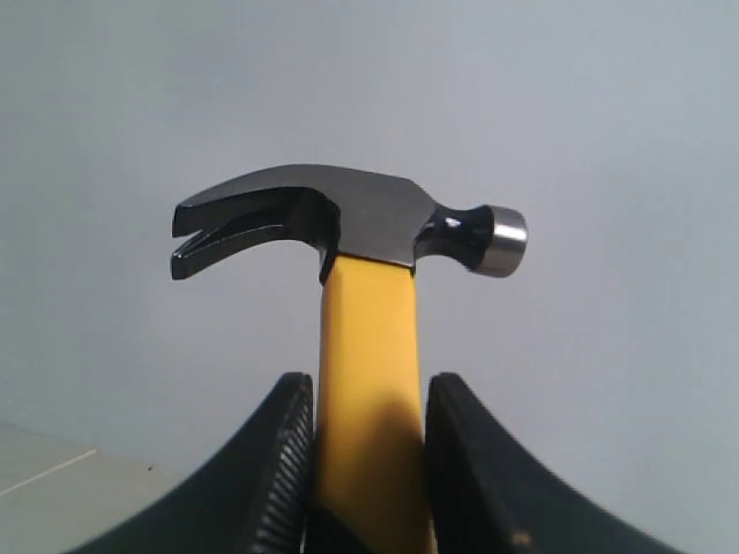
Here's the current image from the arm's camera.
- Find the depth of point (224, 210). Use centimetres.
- around 15.7 centimetres
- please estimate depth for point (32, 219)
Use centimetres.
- around 79.2 centimetres
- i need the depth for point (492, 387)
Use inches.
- around 20.5 inches
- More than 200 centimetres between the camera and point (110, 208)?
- nope
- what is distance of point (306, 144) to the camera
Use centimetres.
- around 56.5 centimetres
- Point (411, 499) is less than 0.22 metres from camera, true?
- yep
